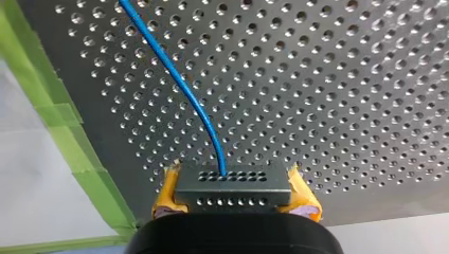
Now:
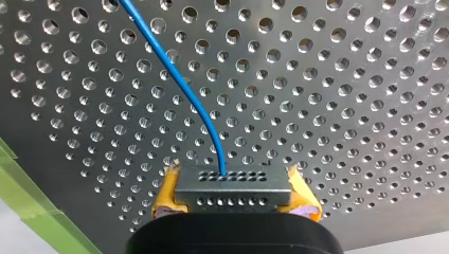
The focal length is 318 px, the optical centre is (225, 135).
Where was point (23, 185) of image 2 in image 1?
[82, 144]
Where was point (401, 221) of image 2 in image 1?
[386, 204]
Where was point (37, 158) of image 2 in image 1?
[100, 121]
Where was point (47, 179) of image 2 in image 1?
[103, 140]
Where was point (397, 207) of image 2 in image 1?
[384, 190]
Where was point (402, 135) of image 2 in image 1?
[392, 130]
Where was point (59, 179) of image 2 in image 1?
[113, 141]
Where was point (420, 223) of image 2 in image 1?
[402, 208]
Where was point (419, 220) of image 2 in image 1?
[401, 205]
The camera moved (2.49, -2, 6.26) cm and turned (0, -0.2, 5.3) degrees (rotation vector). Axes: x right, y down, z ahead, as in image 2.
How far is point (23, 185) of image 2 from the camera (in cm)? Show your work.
Same point in image 1: (82, 144)
Lens distortion: small
Corrected for the turn = (82, 144) rotated by (0, 0.2, -5.3) degrees = (85, 157)
Shift in x = 85 - 23 = 62 px
Pixels from centre = 85 - 225 = -140 px
Depth = (focal length * move right - pixels from centre * move ahead) / shift = (318 * 2.49 - (-140) * 6.26) / 62 = (791.82 - (-876.4)) / 62 = 1668.22 / 62 = 26.9 cm
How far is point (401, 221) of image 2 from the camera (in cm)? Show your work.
Same point in image 1: (386, 204)
Lens distortion: small
Corrected for the turn = (386, 204) rotated by (0, 0.2, -5.3) degrees = (393, 189)
Shift in y = 189 - 221 = -32 px
Pixels from centre = 189 - 135 = 54 px
Depth = (focal length * move down - pixels from centre * move ahead) / shift = (318 * (-2) - 54 * 6.26) / (-32) = (-636 - 338.04) / (-32) = -974.04 / (-32) = 30.4 cm
